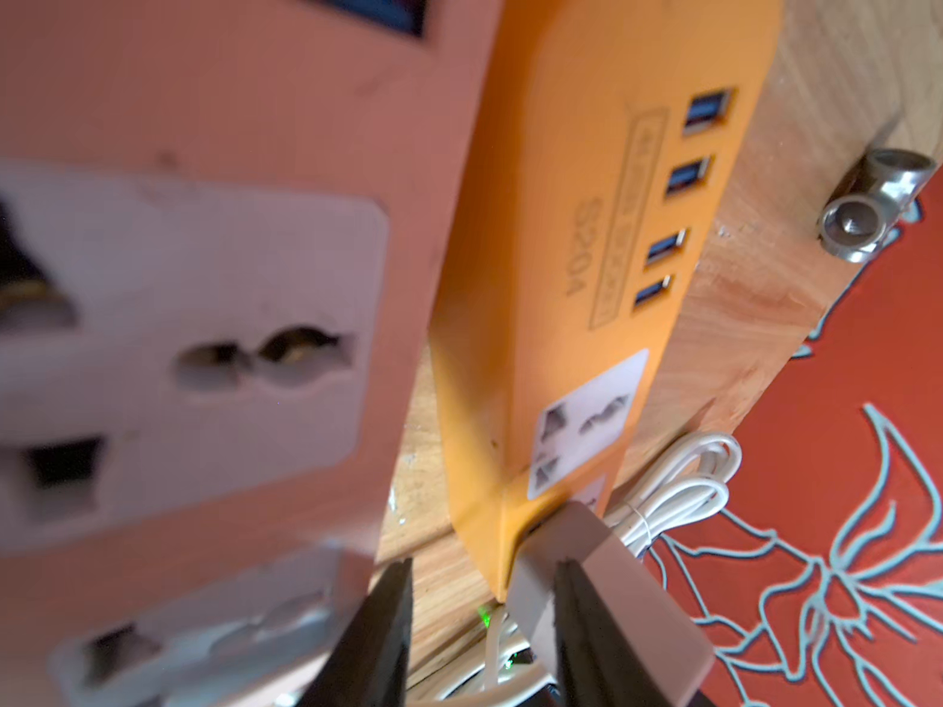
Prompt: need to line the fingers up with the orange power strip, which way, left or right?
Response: Right.

